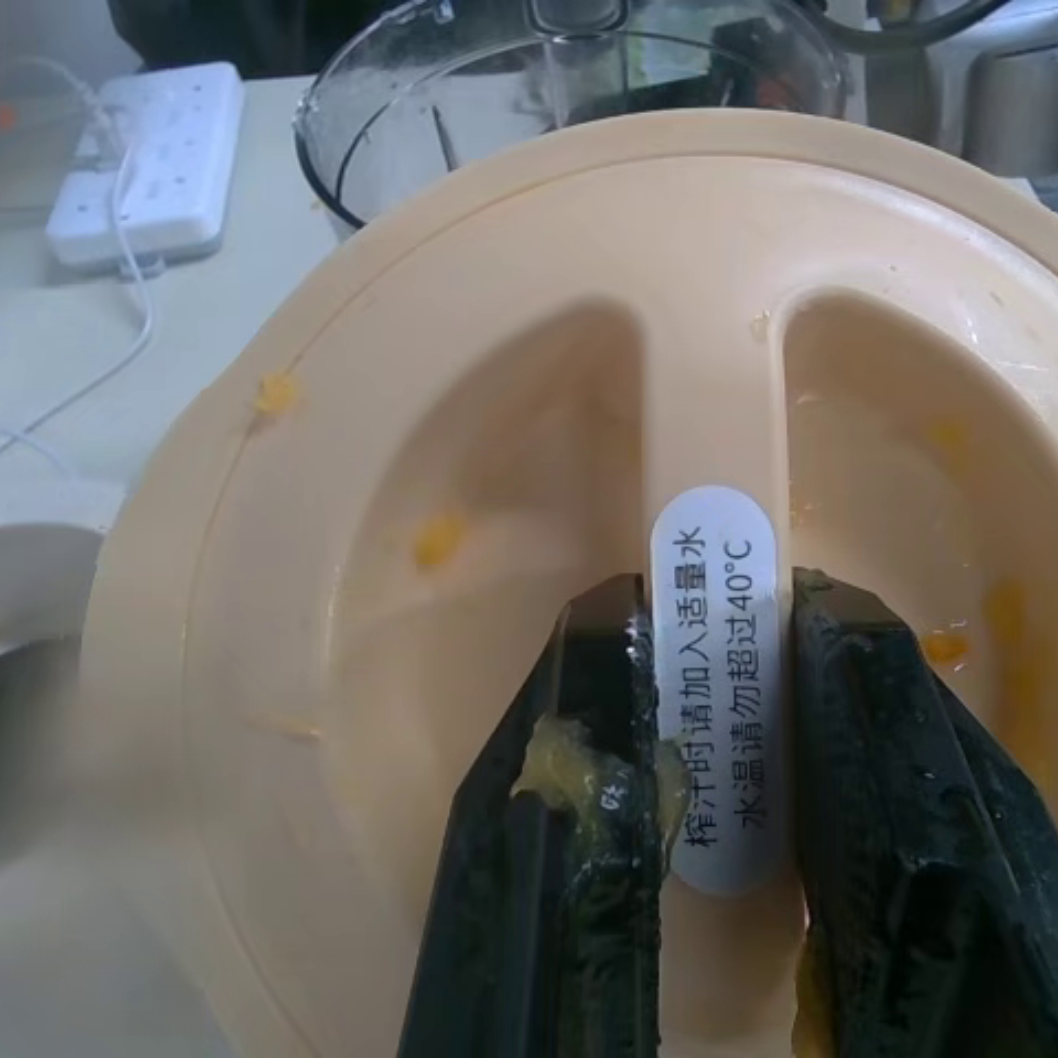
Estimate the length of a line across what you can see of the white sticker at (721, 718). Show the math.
Real size ≈ 4.1 cm
Edges: (709, 487), (731, 894)
Size in pixels = sqrt((731 - 709)^2 + (894 - 487)^2) = 408 px
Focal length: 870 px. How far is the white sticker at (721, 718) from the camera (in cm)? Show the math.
Depth = focal length * real size / size in pixels = 870 * 4.1 / 408 = 8.7 cm
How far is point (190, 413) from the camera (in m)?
0.110
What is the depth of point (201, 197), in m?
0.479
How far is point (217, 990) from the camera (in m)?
0.092
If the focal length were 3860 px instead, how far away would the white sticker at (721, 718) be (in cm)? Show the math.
Depth = focal length * real size / size in pixels = 3860 * 4.1 / 408 = 38.8 cm
